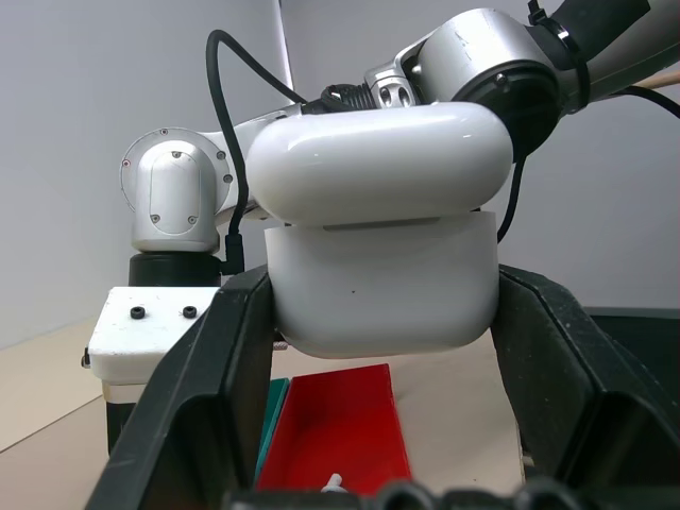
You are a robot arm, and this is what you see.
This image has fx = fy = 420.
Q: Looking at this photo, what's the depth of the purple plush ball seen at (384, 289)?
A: no purple plush ball in this image
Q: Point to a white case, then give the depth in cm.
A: (380, 282), 8.6 cm
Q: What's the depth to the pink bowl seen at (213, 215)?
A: not in the image
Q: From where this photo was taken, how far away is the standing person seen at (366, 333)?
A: not in frame
